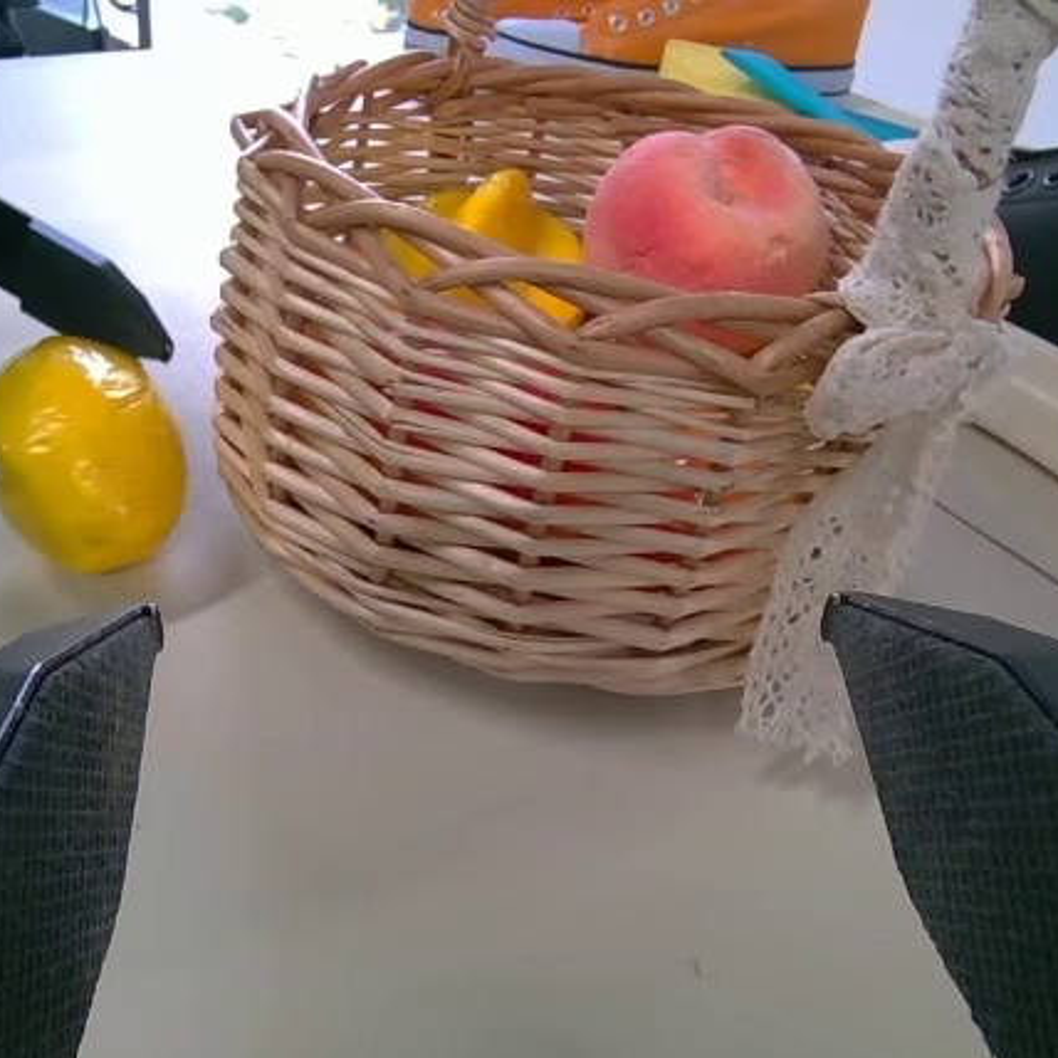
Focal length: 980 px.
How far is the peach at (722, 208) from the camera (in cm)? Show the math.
Real size ≈ 6.3 cm
Opposite edges: (591, 202), (823, 214)
Size in the image = √((823 - 591)² + (214 - 202)²) = 232 px
Depth = focal length × real size / size in the image = 980 × 6.3 / 232 = 26.6 cm
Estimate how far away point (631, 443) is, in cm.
19.3
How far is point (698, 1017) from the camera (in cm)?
17.8
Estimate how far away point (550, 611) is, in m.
0.220
